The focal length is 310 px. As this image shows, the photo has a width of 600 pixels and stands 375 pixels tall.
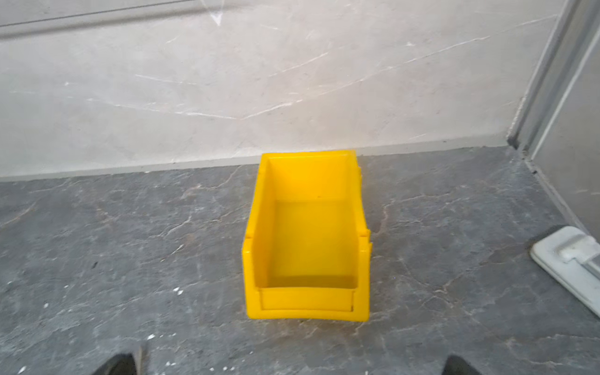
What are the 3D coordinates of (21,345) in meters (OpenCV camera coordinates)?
(-0.309, 0.164, 0.340)

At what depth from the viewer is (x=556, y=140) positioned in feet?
1.469

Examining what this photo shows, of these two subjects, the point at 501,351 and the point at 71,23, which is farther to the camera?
the point at 71,23

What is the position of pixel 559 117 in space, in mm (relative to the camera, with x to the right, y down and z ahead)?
(357, -91, 439)

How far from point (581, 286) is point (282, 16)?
0.433 metres

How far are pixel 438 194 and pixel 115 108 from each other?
1.624ft

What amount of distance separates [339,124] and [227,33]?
0.681ft

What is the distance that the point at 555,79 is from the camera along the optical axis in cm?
43.4

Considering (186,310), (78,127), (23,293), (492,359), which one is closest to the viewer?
(492,359)

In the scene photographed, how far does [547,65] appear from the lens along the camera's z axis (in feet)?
1.437

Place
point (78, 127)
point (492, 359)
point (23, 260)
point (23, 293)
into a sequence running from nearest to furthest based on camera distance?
1. point (492, 359)
2. point (23, 293)
3. point (23, 260)
4. point (78, 127)

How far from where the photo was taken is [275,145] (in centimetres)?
52.8

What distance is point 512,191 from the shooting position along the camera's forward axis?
432 millimetres

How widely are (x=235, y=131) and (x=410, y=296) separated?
0.343 m

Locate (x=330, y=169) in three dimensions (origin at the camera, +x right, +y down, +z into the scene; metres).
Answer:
(0.038, -0.021, 0.403)

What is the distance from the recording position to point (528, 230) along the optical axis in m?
0.387

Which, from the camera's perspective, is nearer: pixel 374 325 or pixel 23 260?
pixel 374 325

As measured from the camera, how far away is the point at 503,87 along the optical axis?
47.0cm

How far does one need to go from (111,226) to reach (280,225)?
0.814ft

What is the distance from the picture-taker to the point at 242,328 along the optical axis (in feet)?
1.098

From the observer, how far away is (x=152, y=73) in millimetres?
445

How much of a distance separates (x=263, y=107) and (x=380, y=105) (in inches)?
7.07

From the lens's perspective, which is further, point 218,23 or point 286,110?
point 286,110
